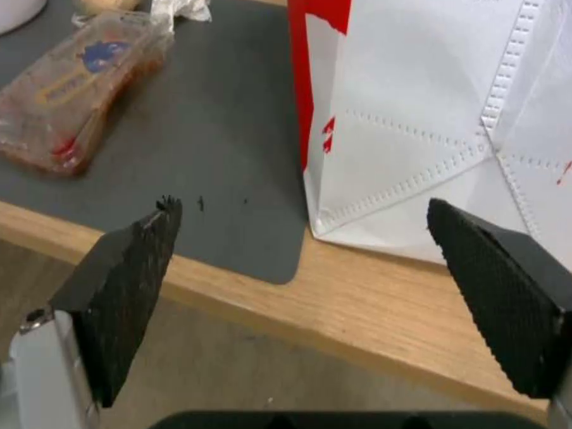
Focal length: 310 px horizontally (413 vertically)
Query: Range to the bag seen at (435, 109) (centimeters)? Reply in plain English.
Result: The camera is 18.8 cm from the bag seen at (435, 109).
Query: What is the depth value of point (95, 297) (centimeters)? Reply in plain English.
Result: 7.6 cm.
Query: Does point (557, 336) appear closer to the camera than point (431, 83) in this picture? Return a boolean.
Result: True
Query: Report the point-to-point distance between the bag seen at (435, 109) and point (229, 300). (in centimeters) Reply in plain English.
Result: I get 17.7 cm.
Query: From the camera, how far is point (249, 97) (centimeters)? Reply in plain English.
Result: It's 38.4 cm away.
